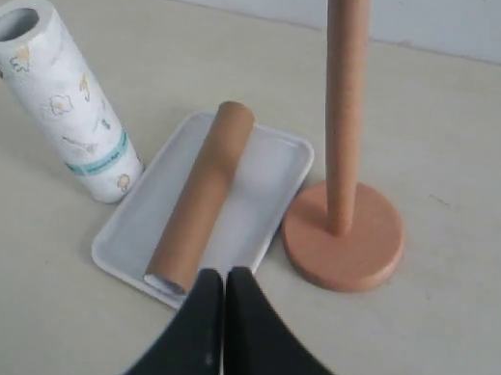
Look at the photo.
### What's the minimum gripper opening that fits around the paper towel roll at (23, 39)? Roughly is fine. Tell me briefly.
Roughly 8 cm.

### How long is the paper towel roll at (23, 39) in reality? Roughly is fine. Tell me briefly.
Estimated 25 cm.

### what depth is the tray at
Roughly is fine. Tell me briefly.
Looks like 61 cm.

